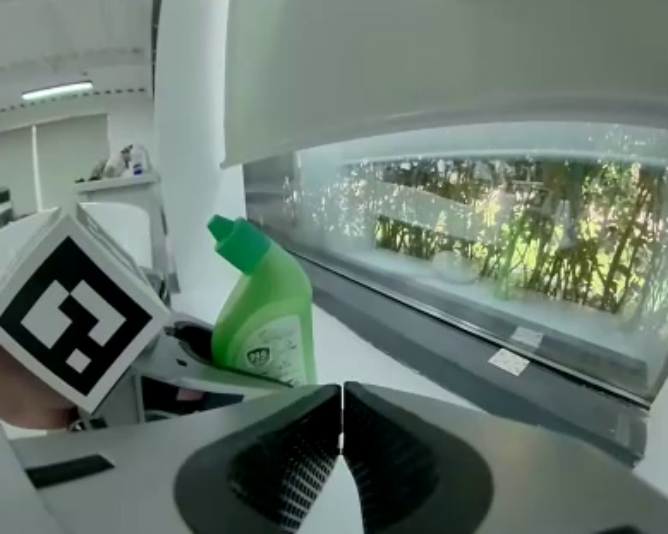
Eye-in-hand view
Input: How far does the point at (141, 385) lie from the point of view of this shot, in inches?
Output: 4.0 in from the camera.
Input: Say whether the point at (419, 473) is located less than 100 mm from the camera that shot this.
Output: yes
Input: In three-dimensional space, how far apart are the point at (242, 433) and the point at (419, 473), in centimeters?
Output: Close to 5.0 cm.
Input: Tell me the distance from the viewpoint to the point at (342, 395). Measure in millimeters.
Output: Around 101 mm.
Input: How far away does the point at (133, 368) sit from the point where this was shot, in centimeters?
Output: It's roughly 9.9 cm from the lens.
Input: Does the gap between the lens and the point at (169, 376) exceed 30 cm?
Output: no
